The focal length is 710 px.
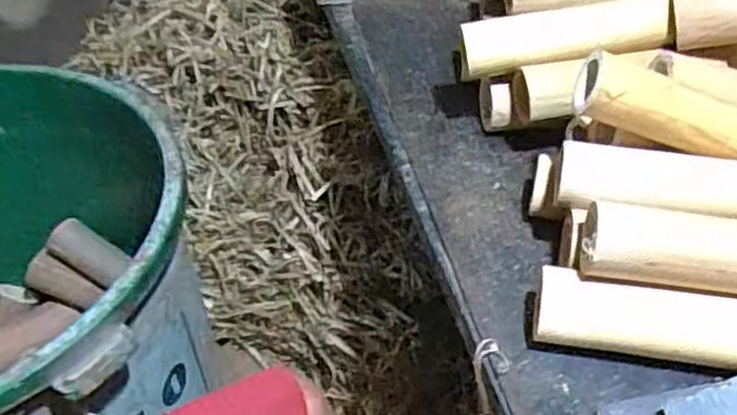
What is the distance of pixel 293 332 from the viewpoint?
3.639ft

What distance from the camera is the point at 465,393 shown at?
94.6cm

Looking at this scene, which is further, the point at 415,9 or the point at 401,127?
the point at 415,9

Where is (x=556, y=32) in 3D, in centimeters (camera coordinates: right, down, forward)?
(15.7, -14.5, 57.3)

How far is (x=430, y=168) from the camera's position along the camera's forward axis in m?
0.60

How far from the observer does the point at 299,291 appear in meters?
1.07

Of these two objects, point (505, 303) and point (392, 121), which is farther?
point (392, 121)

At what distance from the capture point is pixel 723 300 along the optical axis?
421mm

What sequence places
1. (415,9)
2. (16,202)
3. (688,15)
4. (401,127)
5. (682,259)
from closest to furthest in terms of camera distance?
(682,259), (688,15), (401,127), (415,9), (16,202)

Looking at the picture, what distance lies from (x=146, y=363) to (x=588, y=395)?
0.42 m

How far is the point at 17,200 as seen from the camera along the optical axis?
950mm

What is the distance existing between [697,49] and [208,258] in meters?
0.78

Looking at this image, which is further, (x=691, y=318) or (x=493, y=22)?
(x=493, y=22)

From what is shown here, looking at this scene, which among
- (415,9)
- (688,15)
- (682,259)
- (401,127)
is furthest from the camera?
(415,9)

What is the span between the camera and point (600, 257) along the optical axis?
416 mm

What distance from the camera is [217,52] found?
41.60 inches

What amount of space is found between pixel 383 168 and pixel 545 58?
0.42 metres

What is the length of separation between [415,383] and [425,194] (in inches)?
17.99

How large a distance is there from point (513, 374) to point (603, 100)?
18.9cm

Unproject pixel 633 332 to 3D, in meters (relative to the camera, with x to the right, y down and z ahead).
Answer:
(0.170, 0.081, 0.436)

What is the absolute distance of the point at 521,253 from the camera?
1.727ft

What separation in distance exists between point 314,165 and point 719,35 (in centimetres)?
58.5

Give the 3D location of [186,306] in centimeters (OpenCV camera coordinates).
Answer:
(-18.3, 10.2, 76.9)
